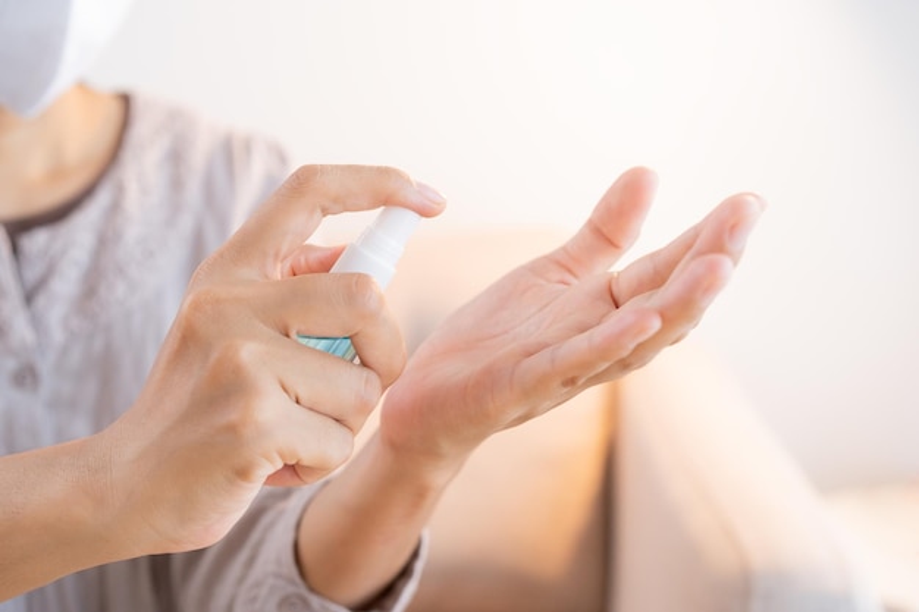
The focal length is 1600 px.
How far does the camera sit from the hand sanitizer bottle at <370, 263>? Looks like 0.573 m.
